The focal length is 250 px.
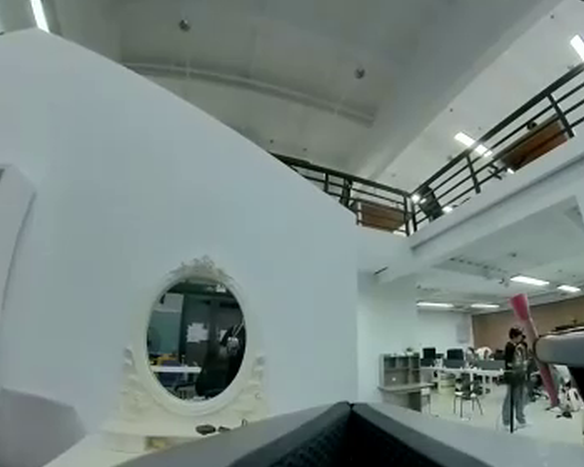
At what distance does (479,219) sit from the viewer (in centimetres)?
254.1

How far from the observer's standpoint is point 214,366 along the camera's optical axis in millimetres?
1054

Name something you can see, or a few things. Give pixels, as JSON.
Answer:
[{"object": "mirror", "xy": [197, 344]}]

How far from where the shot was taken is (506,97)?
3757 millimetres

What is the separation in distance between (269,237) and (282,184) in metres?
0.360

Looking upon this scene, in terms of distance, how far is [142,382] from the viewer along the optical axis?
0.921m

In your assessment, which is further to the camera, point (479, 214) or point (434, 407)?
point (434, 407)

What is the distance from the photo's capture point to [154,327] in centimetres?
106.0

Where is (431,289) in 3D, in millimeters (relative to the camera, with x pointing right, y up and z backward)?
(2918, -1118, -4684)

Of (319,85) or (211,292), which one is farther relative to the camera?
(319,85)

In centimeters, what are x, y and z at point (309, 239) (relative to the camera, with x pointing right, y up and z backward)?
(9.6, -3.1, -142.3)

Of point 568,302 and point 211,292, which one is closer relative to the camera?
point 211,292

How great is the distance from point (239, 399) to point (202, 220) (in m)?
0.871

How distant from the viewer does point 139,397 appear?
888 mm

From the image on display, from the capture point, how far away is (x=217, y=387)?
1.014 m

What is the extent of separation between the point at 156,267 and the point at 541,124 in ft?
12.411

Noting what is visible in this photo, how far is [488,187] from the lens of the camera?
241.4 centimetres

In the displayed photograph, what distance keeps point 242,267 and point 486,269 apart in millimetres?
4573
